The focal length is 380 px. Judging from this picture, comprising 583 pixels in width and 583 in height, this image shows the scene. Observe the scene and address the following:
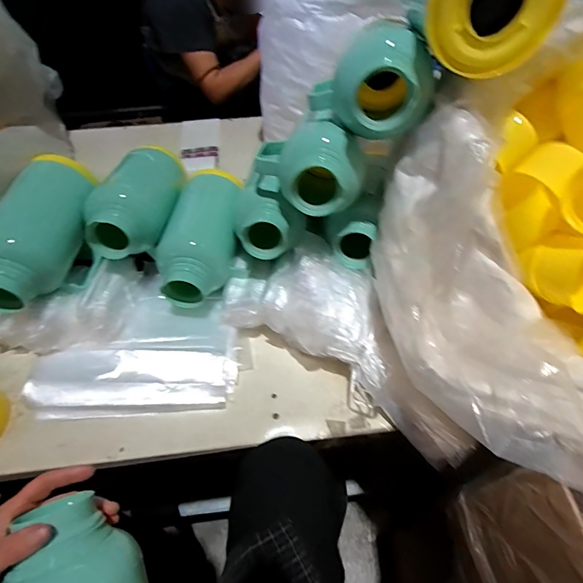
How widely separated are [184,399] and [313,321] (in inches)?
8.77

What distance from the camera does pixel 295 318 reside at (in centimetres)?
54.5

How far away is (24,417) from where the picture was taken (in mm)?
548

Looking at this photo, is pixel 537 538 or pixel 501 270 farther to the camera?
pixel 501 270

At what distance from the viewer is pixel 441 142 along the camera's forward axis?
0.471 metres

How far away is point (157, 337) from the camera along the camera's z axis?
615 mm

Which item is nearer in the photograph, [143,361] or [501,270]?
[501,270]

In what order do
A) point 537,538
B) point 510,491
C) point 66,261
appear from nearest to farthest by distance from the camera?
1. point 537,538
2. point 510,491
3. point 66,261

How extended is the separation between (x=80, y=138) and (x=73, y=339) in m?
0.522

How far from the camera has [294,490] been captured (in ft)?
1.680

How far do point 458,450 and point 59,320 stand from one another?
573 mm

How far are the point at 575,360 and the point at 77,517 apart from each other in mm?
529

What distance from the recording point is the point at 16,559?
0.305 metres

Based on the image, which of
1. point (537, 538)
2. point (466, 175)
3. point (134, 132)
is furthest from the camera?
point (134, 132)

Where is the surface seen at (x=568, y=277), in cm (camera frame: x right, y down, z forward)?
(30.9, -1.6, 42.3)

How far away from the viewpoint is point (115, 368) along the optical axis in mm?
572

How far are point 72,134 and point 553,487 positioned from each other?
3.446 feet

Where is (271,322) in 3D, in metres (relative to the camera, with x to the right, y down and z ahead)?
(-0.031, 0.047, 0.583)

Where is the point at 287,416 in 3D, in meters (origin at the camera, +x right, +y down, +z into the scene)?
(-0.006, 0.184, 0.560)

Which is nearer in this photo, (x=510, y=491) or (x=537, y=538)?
(x=537, y=538)

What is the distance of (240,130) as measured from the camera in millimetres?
1097

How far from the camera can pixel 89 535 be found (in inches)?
13.25

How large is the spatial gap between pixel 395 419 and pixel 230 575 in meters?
0.278
